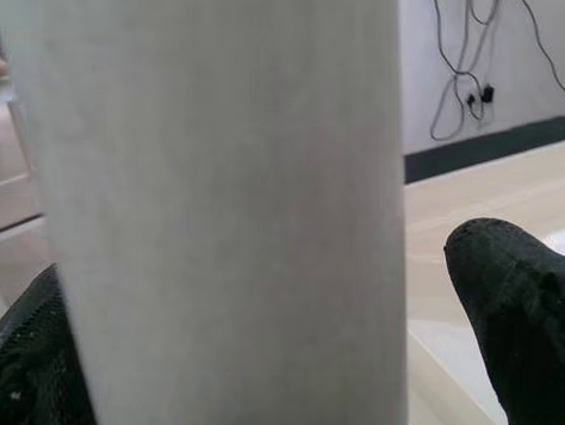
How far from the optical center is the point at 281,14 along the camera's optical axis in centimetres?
5.2

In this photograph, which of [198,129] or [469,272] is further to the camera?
[469,272]

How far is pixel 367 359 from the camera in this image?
0.068m

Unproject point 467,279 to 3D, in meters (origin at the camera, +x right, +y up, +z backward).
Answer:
(0.034, -0.012, -0.091)

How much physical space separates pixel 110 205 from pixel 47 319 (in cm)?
2.4

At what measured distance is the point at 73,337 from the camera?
6.7 centimetres

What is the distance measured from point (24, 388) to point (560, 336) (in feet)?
0.231

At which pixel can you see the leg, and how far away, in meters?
(224,202), 0.054 meters

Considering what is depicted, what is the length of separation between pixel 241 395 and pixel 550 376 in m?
0.042

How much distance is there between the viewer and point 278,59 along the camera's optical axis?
5.3 cm

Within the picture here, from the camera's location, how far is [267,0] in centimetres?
5.1

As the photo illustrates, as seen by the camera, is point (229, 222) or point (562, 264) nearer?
point (229, 222)

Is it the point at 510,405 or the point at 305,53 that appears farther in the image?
the point at 510,405

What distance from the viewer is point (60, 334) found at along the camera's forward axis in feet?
0.217

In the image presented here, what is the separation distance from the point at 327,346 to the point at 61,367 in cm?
3.6

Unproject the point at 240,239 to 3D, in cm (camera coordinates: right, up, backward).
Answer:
(-0.5, -0.3, -5.5)

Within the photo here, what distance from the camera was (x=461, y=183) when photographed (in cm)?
40.0

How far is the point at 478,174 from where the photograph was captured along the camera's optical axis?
0.408 m
